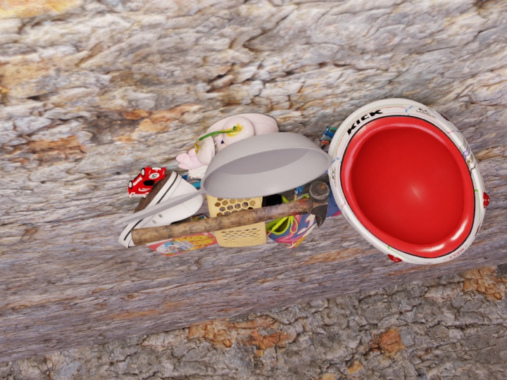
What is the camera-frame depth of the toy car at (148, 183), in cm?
112.4
